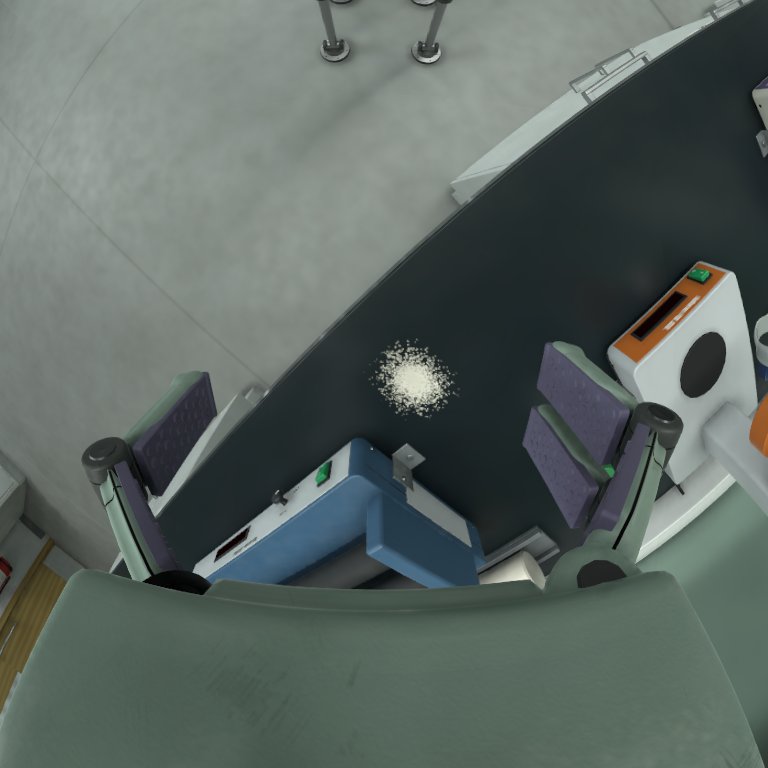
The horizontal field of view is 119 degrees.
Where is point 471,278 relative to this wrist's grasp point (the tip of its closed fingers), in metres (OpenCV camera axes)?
(0.104, -0.125, 0.274)

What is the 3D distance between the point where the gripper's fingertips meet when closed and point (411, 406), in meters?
0.352

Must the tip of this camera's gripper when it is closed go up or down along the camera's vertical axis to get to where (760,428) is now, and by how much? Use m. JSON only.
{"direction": "down", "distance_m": 0.043}

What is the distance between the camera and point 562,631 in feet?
0.099

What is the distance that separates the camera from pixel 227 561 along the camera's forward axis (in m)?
0.511

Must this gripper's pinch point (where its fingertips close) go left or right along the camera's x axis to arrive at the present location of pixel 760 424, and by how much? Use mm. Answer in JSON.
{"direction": "right", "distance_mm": 403}

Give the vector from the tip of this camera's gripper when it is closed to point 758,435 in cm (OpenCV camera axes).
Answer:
(40.5, 5.1, 11.6)

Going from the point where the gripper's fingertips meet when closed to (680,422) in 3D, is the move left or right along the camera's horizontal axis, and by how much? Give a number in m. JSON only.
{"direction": "right", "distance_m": 0.079}

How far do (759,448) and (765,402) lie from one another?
53mm

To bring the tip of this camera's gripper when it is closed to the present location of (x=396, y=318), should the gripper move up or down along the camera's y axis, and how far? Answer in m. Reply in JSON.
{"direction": "up", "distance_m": 0.080}

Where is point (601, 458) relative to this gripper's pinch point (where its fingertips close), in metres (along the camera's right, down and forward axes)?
(0.063, 0.016, -0.043)

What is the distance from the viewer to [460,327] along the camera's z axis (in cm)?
43.1

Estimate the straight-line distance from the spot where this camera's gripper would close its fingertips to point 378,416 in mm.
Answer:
357

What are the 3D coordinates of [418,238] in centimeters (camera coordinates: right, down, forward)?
(11.6, -48.9, 117.1)

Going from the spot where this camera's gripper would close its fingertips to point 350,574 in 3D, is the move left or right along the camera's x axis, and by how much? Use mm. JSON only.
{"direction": "left", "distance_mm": 39}

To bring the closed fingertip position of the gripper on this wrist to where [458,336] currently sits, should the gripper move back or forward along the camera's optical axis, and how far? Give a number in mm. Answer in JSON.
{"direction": "forward", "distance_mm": 306}

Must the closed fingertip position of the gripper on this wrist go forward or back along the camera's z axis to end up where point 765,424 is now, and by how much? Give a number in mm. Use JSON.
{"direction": "forward", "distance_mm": 105}

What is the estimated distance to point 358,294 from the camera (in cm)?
125.7

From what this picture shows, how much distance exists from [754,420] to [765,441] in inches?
1.07

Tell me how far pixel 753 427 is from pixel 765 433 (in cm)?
2.0
